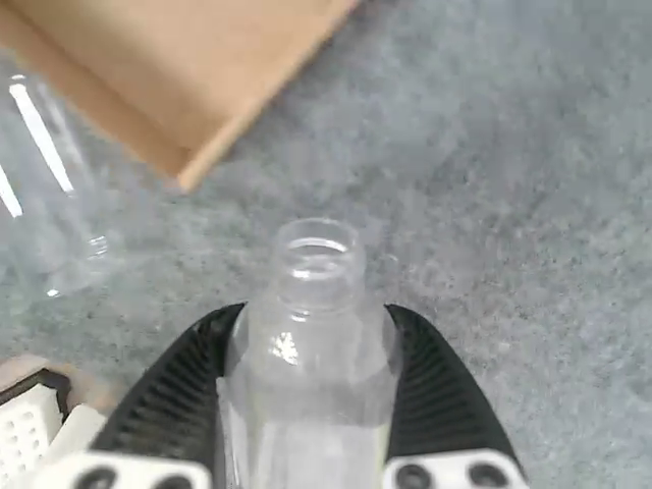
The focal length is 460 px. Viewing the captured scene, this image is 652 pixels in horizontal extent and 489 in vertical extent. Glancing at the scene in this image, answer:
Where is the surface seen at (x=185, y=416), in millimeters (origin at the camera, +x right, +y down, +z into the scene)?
(-29, 33, 90)

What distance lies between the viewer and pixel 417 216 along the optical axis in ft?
0.751

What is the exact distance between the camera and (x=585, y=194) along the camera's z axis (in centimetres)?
23.3

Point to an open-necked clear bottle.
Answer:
(315, 275)

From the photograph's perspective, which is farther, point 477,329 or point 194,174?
point 477,329

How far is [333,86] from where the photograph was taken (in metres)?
0.206

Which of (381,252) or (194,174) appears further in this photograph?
(381,252)

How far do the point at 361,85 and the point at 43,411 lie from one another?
0.220 m

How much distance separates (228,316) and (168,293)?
0.391 ft

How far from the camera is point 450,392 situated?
98 millimetres

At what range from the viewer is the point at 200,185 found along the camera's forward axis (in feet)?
0.707

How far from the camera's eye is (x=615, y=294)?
0.835 feet

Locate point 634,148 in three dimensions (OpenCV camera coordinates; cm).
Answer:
(14.8, -4.8, 22.8)

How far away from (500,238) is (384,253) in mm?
61

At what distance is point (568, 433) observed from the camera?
28.4 cm

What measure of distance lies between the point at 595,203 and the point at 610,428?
0.149 meters

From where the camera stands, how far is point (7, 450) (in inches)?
8.80
